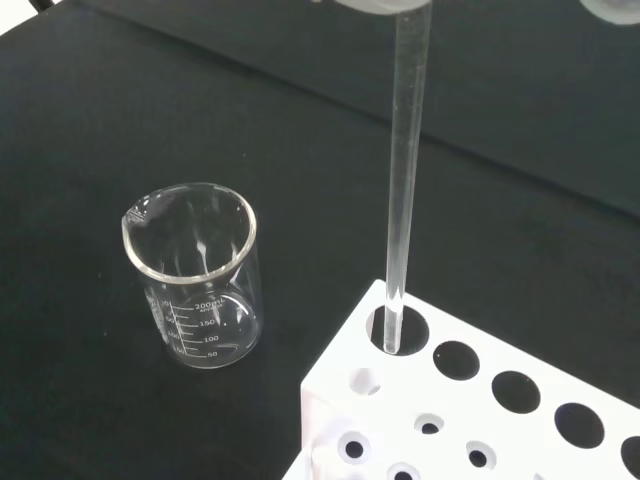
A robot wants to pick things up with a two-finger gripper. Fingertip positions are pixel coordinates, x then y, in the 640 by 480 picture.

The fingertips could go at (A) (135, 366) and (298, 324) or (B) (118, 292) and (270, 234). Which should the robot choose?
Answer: B

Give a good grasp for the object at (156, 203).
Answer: [[115, 280], [275, 243]]

